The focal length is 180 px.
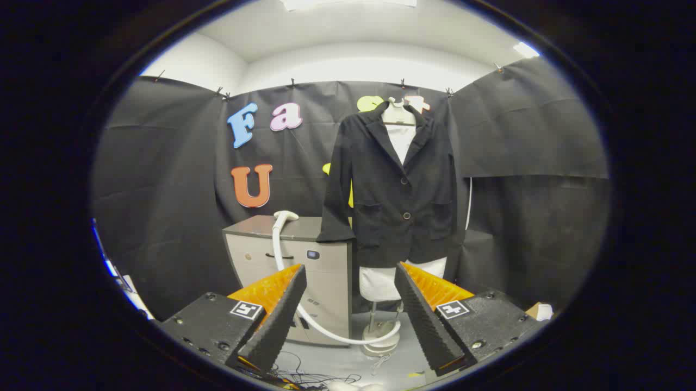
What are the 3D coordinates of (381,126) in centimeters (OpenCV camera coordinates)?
(10.1, -28.7, 55.8)

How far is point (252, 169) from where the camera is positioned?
0.956 meters

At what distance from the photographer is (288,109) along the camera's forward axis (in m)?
0.929

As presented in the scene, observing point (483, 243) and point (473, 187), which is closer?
point (483, 243)

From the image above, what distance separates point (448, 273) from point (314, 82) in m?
1.810

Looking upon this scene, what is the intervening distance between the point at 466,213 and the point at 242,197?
59.90 inches

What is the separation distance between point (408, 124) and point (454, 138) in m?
0.770

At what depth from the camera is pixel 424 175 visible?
1.881 feet

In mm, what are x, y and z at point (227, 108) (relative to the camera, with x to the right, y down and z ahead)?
(-932, -761, 858)

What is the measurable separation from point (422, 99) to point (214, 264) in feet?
6.569

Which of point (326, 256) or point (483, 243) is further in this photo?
point (483, 243)

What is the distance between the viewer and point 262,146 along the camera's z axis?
3.098 feet

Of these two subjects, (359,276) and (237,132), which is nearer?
(359,276)

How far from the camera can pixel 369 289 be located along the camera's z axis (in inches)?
20.68

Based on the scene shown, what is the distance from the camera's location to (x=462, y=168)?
1019mm

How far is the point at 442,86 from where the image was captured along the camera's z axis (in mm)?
1055

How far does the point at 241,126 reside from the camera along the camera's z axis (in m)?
0.898
